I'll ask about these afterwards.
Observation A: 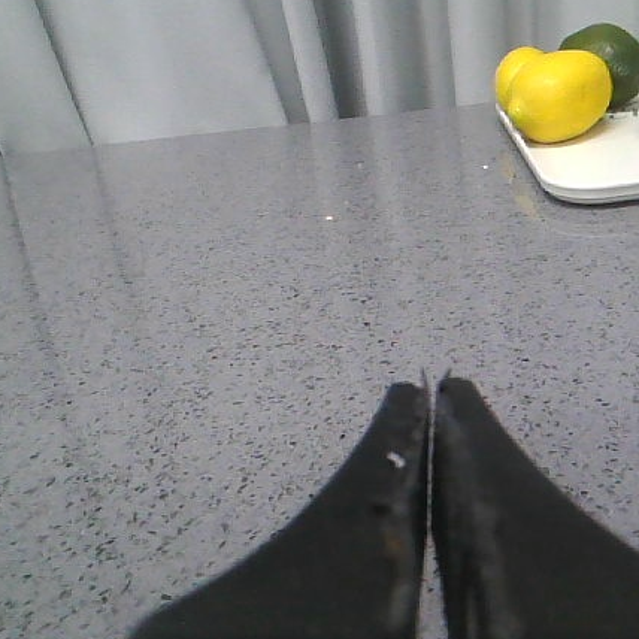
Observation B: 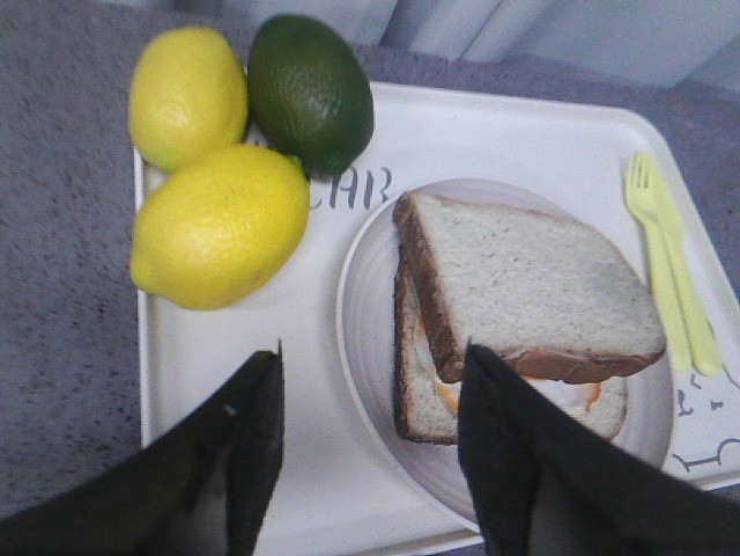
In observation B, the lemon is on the left.
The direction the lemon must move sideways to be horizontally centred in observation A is left.
